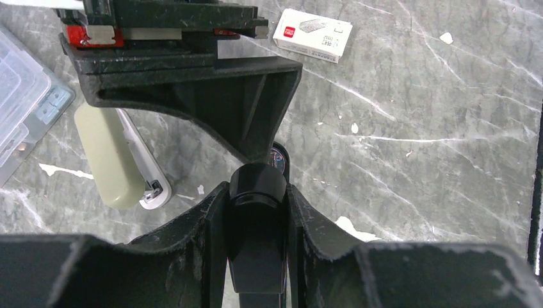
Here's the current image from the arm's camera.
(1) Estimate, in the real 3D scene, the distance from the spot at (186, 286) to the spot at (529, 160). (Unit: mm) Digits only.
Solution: 256
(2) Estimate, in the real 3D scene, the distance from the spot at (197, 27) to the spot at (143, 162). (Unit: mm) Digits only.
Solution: 168
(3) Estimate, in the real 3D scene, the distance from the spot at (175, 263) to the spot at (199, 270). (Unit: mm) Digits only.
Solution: 23
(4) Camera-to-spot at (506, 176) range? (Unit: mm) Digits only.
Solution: 207
